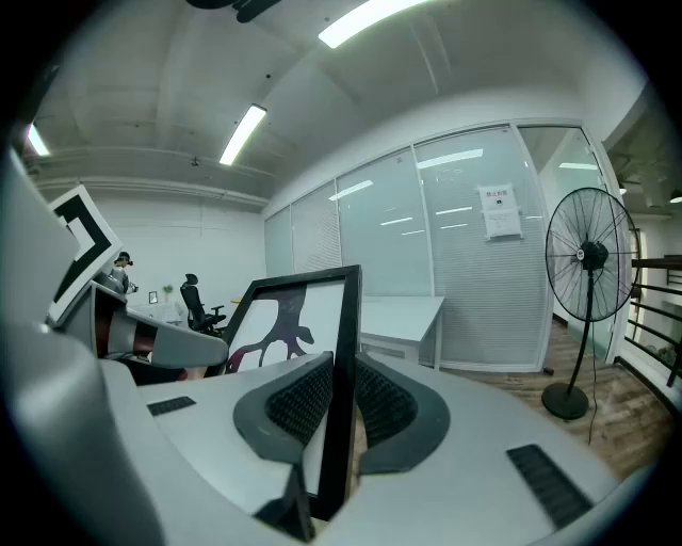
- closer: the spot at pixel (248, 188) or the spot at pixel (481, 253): the spot at pixel (481, 253)
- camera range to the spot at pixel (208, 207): 2.51 metres
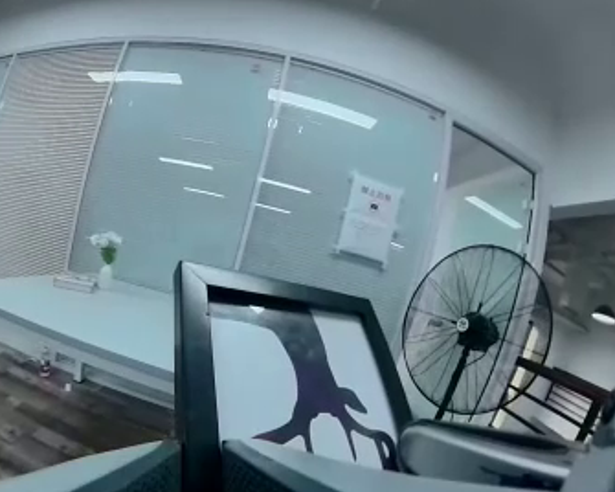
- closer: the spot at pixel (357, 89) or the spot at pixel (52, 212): the spot at pixel (52, 212)
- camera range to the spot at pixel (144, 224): 1.45 metres
